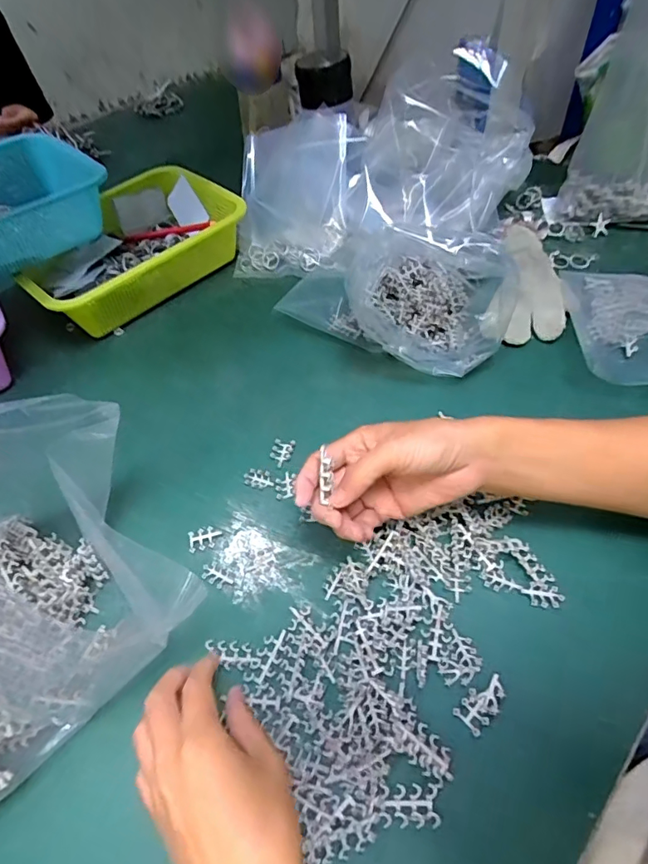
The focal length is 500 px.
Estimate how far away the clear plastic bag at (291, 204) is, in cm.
64.7
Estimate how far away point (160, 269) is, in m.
0.601
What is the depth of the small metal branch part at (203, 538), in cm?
41.4
